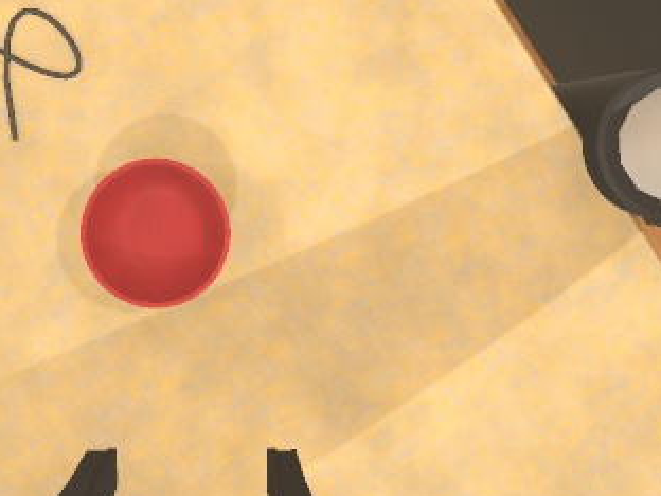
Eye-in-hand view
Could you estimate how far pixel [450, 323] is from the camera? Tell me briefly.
Close to 17.8 inches.
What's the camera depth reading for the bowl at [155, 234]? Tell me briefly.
16.4 inches, roughly.
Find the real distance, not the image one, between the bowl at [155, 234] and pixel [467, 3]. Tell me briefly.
About 9.2 inches apart.
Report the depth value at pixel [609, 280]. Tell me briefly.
Estimated at 18.2 inches.
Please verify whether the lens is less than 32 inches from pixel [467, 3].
yes
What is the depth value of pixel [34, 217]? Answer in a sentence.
Its depth is about 16.1 inches.
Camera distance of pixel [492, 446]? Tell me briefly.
Approximately 18.4 inches.
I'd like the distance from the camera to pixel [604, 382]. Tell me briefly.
18.6 inches, roughly.
